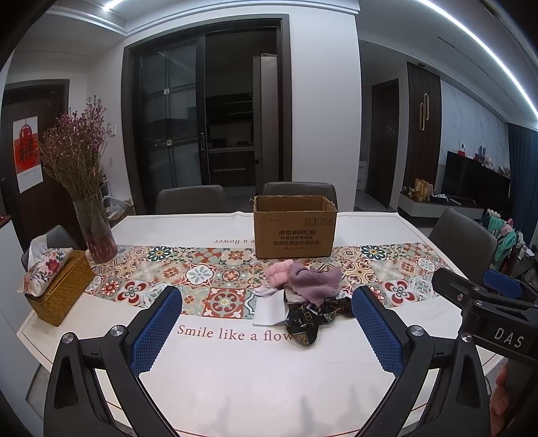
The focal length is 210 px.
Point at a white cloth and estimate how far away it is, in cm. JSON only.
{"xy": [269, 308], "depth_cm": 44.0}
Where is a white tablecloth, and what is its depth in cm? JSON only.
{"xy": [256, 380], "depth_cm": 28.9}
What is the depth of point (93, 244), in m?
0.54
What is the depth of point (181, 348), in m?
0.34
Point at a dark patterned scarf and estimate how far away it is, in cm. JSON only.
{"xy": [311, 323], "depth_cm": 35.7}
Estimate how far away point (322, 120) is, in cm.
145.4
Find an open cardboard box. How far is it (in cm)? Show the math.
Location: (295, 226)
Endpoints: (254, 225), (335, 225)
Size in pixels = 335 - 254 = 81 px
Actual size: about 22.9 cm
Distance from the camera = focal length * actual size / size in pixels = 210 * 22.9 / 81 = 59.4 cm
